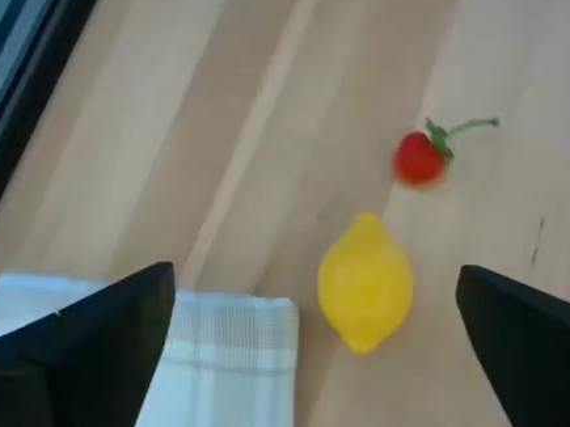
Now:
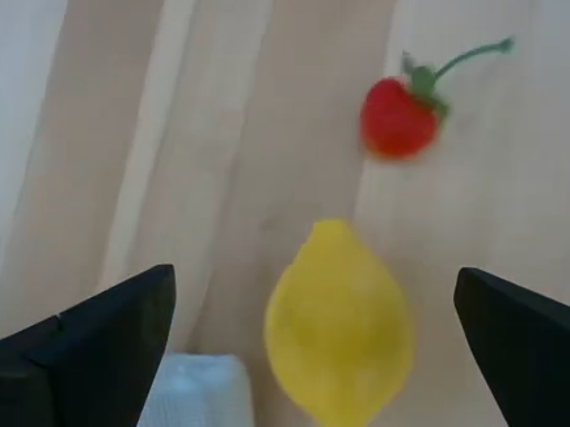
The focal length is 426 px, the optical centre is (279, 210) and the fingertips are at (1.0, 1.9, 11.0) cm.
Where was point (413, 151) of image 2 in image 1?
[427, 181]
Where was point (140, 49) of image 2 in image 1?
[249, 87]
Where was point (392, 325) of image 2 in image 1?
[400, 285]
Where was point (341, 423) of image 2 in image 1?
[359, 341]
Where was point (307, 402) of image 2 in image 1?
[340, 327]
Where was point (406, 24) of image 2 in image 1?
[435, 92]
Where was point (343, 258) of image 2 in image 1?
[374, 239]
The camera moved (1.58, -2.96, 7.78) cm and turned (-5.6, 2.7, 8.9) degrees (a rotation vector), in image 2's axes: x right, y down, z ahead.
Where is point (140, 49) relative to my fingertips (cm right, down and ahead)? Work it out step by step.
Same point in image 1: (249, 87)
Lens distortion: small
Without the rotation = (249, 87) rotated by (5.6, -2.7, -8.9) degrees = (205, 48)
Disparity in x = 205 − 140 = 65 px
Pixels from centre = 205 − 279 = -74 px
Depth = (focal length × move right − pixels from centre × move ahead) / disparity = (426 × 1.58 − (-74) × 7.78) / 65 = (673.08 − (-575.72)) / 65 = 1248.8 / 65 = 19.2 cm
Right of the camera = (x − centre x) × depth / focal length = (140 − 279) × 19.2 / 426 = -6.3 cm
Down from the camera = (y − centre y) × depth / focal length = (49 − 210) × 19.2 / 426 = -7.3 cm
From the fingertips = (right, down, depth) − fingertips = (-6.3, -7.3, 19.2) − (1.0, 1.9, 11.0) = (-7.3, -9.2, 8.2) cm
If I closed now, would that point be between the fingertips? no
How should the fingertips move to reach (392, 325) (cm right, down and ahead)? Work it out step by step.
Same point in image 1: (400, 285)
Lens distortion: small
Without the rotation = (400, 285) rotated by (5.6, -2.7, -8.9) degrees = (384, 225)
Disparity in y = 225 − 325 = -100 px
Pixels from centre = 225 − 210 = 15 px
Depth = (focal length × move down − pixels from centre × move ahead) / disparity = (426 × (-2.96) − 15 × 7.78) / (-100) = (-1260.96 − 116.7) / (-100) = -1377.66 / (-100) = 13.8 cm
Right of the camera = (x − centre x) × depth / focal length = (392 − 279) × 13.8 / 426 = 3.7 cm
Down from the camera = (y − centre y) × depth / focal length = (325 − 210) × 13.8 / 426 = 3.7 cm
From the fingertips = (right, down, depth) − fingertips = (3.7, 3.7, 13.8) − (1.0, 1.9, 11.0) = (2.7, 1.8, 2.8) cm
If I closed now, would that point be between the fingertips? no
